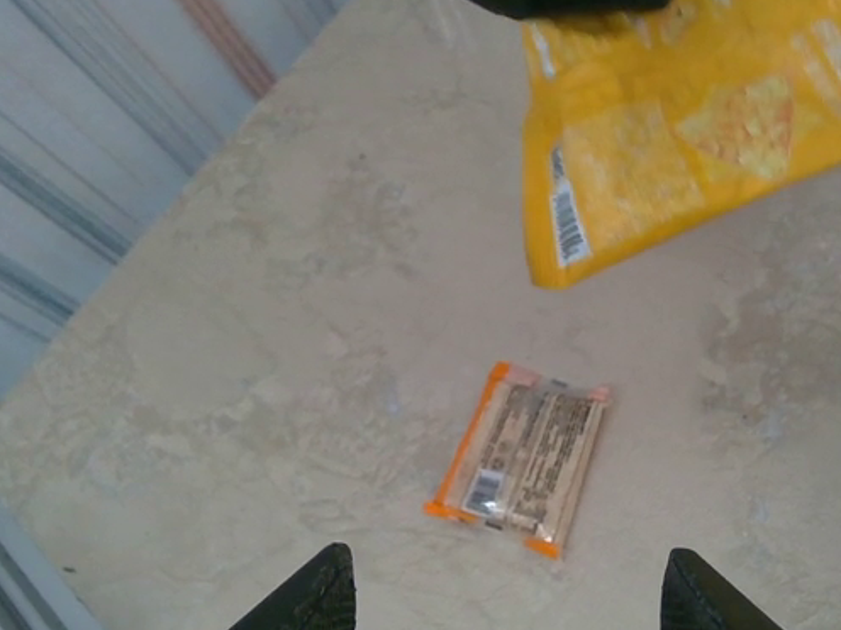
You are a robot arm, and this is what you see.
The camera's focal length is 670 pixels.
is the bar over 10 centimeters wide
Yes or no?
No.

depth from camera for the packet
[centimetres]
24.5

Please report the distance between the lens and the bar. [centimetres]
36.1

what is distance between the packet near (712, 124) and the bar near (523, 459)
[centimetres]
19.4

